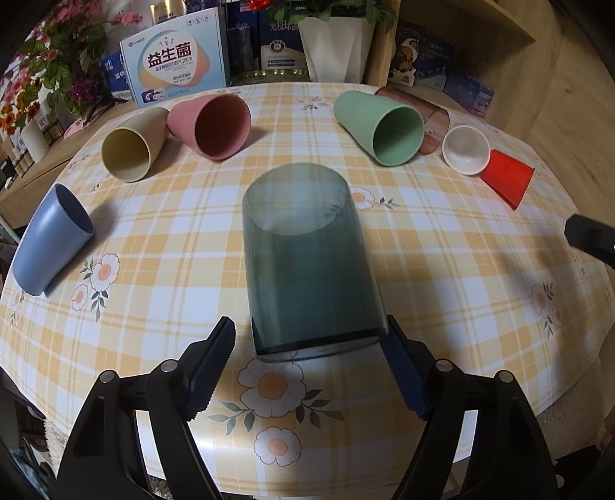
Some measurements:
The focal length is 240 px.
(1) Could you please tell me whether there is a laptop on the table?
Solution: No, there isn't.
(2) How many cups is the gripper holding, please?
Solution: The gripper is holding one cup.
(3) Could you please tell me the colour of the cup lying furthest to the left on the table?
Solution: Blue
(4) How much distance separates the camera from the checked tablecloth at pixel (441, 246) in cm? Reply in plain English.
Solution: About 18.0 centimeters.
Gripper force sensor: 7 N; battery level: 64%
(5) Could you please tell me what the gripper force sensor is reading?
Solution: The gripper force sensor is reading 7 N.
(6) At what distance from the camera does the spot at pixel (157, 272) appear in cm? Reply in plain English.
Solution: It's about 15.7 centimeters away.
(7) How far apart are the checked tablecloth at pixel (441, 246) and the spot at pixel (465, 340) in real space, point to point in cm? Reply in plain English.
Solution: 8.2 centimeters
